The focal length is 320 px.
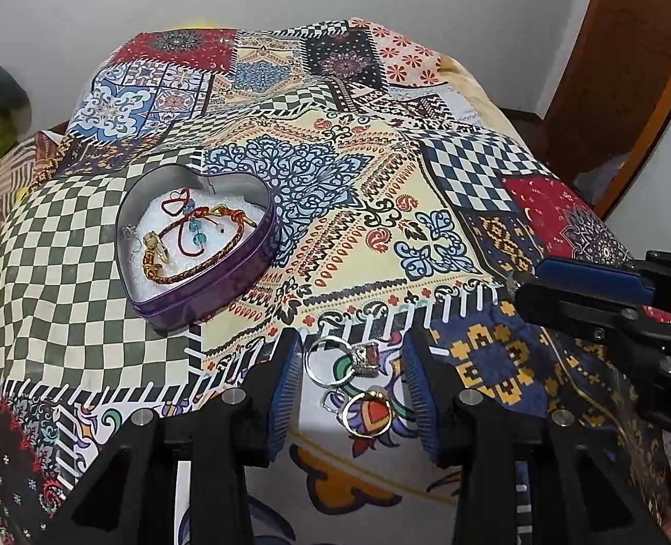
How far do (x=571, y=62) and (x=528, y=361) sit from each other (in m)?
2.141

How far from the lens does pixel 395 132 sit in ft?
0.761

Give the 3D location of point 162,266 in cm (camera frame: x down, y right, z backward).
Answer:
(-0.3, -9.4, -15.3)

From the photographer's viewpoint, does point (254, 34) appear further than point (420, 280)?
Yes

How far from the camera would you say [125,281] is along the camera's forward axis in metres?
0.135

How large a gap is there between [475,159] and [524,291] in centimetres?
19.4

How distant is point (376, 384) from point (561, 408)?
88 millimetres

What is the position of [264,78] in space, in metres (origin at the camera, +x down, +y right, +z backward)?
(-0.334, -0.129, -0.463)

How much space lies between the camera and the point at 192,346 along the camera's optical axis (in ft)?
0.499

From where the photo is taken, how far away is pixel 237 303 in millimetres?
167

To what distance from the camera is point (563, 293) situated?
0.093 m

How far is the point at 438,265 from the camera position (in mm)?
161

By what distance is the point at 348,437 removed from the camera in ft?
0.348

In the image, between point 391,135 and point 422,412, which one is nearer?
point 422,412

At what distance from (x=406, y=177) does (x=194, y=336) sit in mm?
163

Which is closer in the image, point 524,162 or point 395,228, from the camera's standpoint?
point 395,228

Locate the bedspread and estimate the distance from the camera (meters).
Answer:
(394,215), 0.178 meters

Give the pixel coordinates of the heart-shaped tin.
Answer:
(199, 256)

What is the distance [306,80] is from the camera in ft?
1.340
